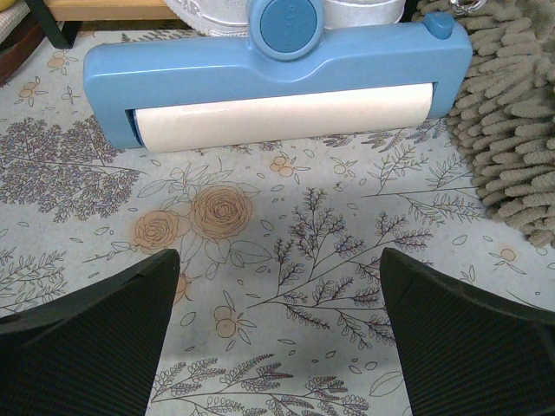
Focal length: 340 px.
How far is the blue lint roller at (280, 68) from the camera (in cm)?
19.2
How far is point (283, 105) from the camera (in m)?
0.203
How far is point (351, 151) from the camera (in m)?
0.237
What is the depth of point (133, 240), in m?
0.203
